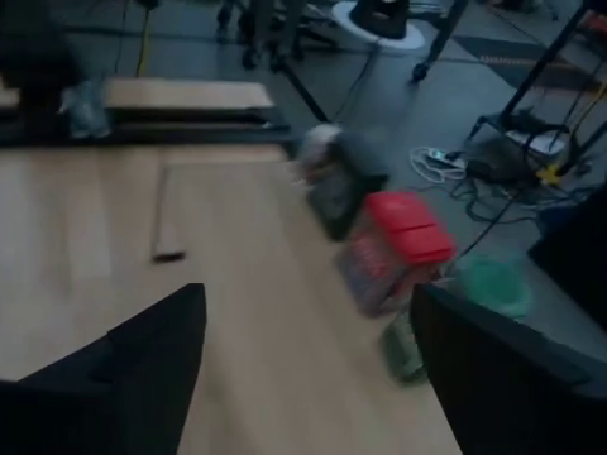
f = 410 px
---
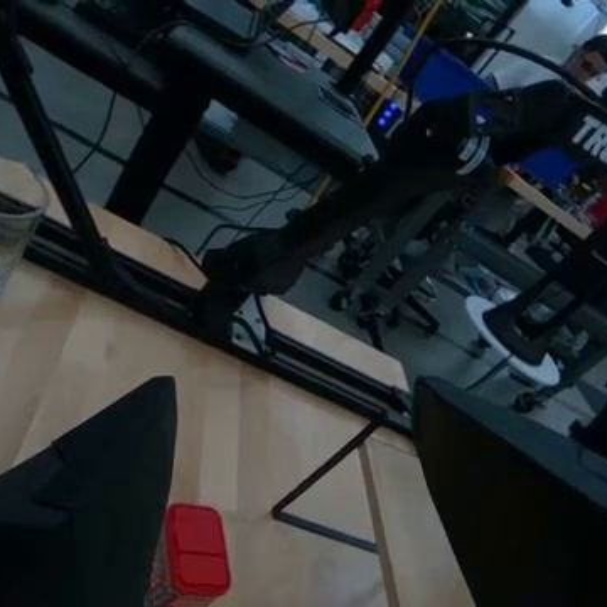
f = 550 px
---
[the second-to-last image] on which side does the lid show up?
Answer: right
